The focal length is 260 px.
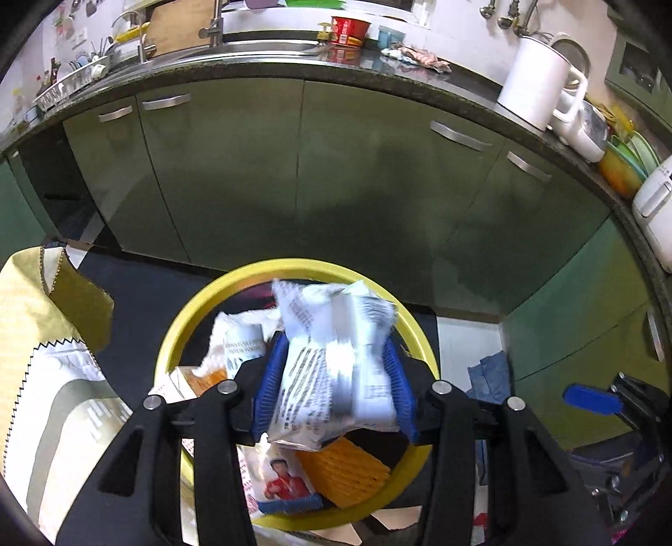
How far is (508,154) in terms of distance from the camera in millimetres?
402

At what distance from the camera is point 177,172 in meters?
0.534

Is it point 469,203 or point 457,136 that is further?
point 469,203

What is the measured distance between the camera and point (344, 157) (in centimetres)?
48.4

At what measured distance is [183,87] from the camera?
0.349 metres

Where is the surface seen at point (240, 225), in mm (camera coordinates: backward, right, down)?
(-684, -263, -140)

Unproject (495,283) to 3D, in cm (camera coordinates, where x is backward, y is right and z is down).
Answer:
(-76.7, 55.9, 2.8)

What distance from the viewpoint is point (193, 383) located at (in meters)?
0.134

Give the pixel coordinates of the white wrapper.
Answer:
(336,357)

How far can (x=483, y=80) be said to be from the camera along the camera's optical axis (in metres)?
0.619

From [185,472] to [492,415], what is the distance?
0.630ft

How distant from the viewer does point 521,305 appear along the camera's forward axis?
85.0cm

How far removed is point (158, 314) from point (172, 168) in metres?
0.590

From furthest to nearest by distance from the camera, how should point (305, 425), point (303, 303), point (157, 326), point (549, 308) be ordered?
point (157, 326) → point (549, 308) → point (303, 303) → point (305, 425)

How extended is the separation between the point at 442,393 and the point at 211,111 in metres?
0.571

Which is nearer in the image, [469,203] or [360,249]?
[469,203]

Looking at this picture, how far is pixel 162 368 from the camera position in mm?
162

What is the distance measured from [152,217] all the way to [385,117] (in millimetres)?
750
